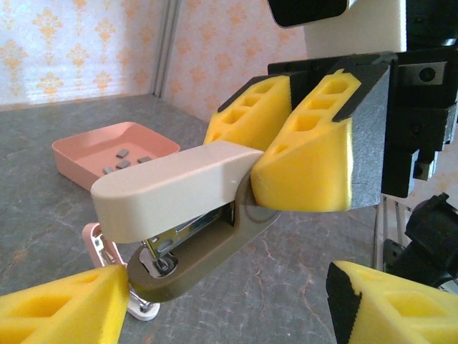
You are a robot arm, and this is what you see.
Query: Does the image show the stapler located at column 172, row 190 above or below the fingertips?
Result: above
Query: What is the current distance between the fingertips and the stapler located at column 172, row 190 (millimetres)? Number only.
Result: 36
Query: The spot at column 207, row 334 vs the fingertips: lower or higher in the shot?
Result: lower
